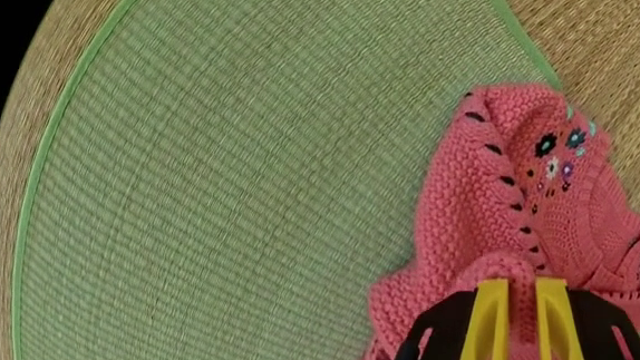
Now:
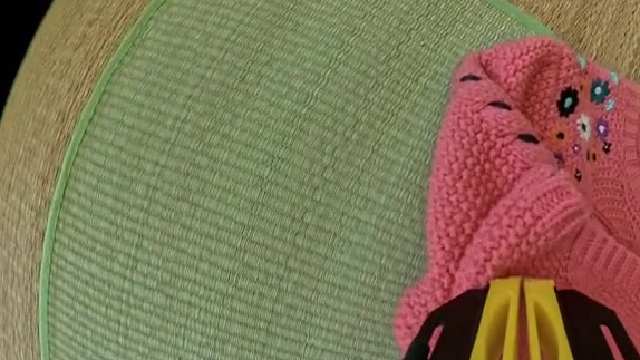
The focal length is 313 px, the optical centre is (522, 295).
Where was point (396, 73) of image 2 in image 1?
[409, 80]
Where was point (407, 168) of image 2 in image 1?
[396, 172]
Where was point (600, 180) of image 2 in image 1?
[551, 213]
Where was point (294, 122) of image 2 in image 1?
[308, 104]
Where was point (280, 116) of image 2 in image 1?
[297, 96]
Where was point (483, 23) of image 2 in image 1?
[498, 51]
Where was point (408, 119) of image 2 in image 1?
[408, 127]
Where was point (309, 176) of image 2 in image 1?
[310, 159]
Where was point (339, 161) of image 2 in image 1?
[339, 151]
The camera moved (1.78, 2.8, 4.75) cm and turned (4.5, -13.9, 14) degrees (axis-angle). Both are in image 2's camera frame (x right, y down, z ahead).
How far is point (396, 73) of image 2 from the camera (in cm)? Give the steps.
Match in image 1: (409, 80)
Lens distortion: too large to triangulate
Estimated depth: about 16.7 cm
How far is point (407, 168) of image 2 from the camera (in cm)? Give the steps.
Match in image 1: (396, 172)
Lens distortion: too large to triangulate
Estimated depth: about 18.7 cm
